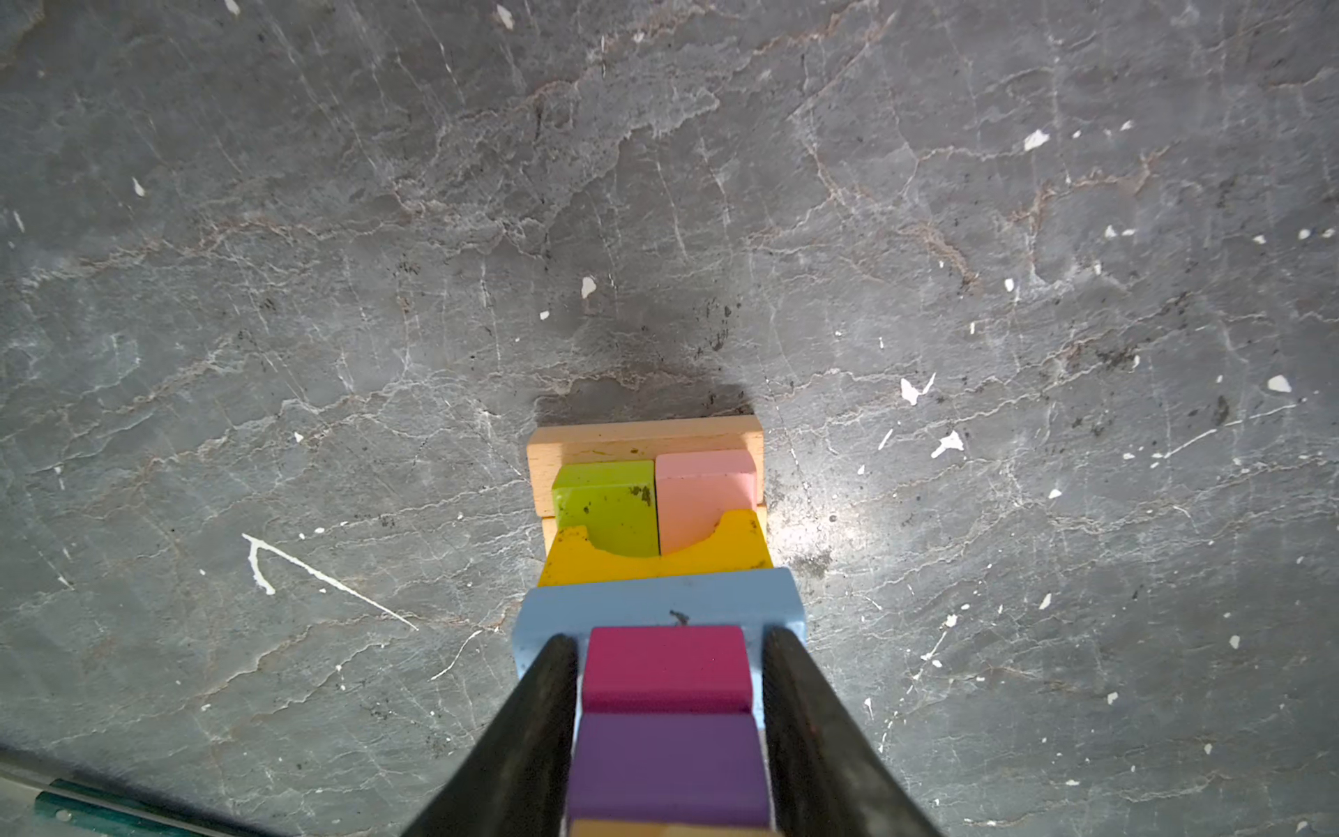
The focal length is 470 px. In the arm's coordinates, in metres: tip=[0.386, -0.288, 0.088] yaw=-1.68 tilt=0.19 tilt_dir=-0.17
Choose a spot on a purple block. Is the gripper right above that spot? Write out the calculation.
Purple block: at (657, 768)
Going straight down, the gripper lands at: (665, 667)
Gap right in the picture ≈ -0.002 m
Gap up in the picture ≈ 0.005 m, ignoring height (the point only appears below the landing spot because of the viewpoint)
Picture right, in the arm's axes = (cos(yaw), sin(yaw)) = (cos(-1.68), sin(-1.68)) = (-0.109, -0.994)
Picture up, in the arm's axes = (-sin(yaw), cos(yaw)) = (0.994, -0.109)
Move = gap right * picture right + gap up * picture up = -0.002 * (-0.109, -0.994) + 0.005 * (0.994, -0.109) = (0.005, 0.001) m
Target = tip + move = (0.386, -0.288) + (0.005, 0.001) = (0.391, -0.287) m
Length of the move = sqrt(0.005^2 + 0.001^2) = 0.005 m
Lined up (within 0.02 m)? 0.005 < 0.02, so yes
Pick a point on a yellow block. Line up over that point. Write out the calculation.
Yellow block: at (732, 550)
Going straight down, the gripper lands at: (665, 667)
Gap right in the picture ≈ 0.017 m
Gap up in the picture ≈ 0.007 m
Picture right, in the arm's axes = (cos(yaw), sin(yaw)) = (cos(-1.68), sin(-1.68)) = (-0.109, -0.994)
Picture up, in the arm's axes = (-sin(yaw), cos(yaw)) = (0.994, -0.109)
Move = gap right * picture right + gap up * picture up = 0.017 * (-0.109, -0.994) + 0.007 * (0.994, -0.109) = (0.005, -0.018) m
Target = tip + move = (0.386, -0.288) + (0.005, -0.018) = (0.391, -0.306) m
Length of the move = sqrt(0.005^2 + (-0.018)^2) = 0.019 m
Lined up before the move (within 0.02 m)? 0.019 < 0.02, so yes
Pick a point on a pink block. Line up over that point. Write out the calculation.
Pink block: at (704, 483)
Going straight down, the gripper lands at: (665, 667)
Gap right in the picture ≈ 0.011 m
Gap up in the picture ≈ 0.015 m
Picture right, in the arm's axes = (cos(yaw), sin(yaw)) = (cos(-1.68), sin(-1.68)) = (-0.109, -0.994)
Picture up, in the arm's axes = (-sin(yaw), cos(yaw)) = (0.994, -0.109)
Move = gap right * picture right + gap up * picture up = 0.011 * (-0.109, -0.994) + 0.015 * (0.994, -0.109) = (0.014, -0.013) m
Target = tip + move = (0.386, -0.288) + (0.014, -0.013) = (0.400, -0.301) m
Length of the move = sqrt(0.014^2 + (-0.013)^2) = 0.019 m
Lined up before the move (within 0.02 m)? 0.019 < 0.02, so yes
